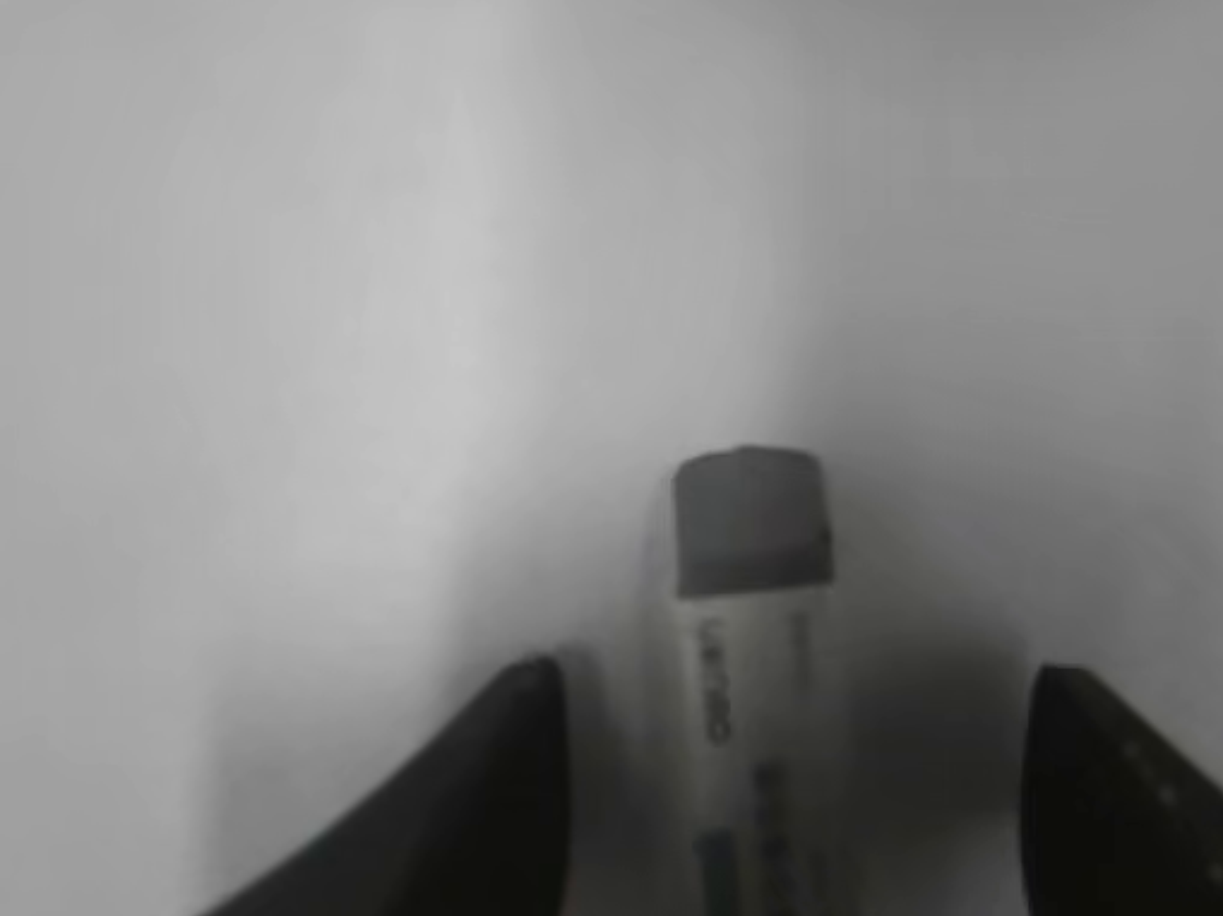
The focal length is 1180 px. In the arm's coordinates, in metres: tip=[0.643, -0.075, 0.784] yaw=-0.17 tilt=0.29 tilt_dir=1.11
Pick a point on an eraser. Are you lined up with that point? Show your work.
Eraser: pixel (767, 792)
Where the gripper would land: (795, 787)
Offset right in the picture ≈ -0.003 m
Offset up in the picture ≈ 0.001 m
Picture right, in the arm's axes = (cos(yaw), sin(yaw)) = (cos(-0.17), sin(-0.17)) = (0.986, -0.169)
Picture up, in the arm's axes = (-sin(yaw), cos(yaw)) = (0.169, 0.986)
Move = offset right × picture right + offset up × picture up = -0.003 × (0.986, -0.169) + 0.001 × (0.169, 0.986) = (-0.003, 0.001) m
Target = tip + move = (0.643, -0.075) + (-0.003, 0.001) = (0.640, -0.074) m
Length of the move = √((-0.003)² + 0.001²) = 0.003 m
Lined up (within 0.02 m)? 0.003 < 0.02, so yes
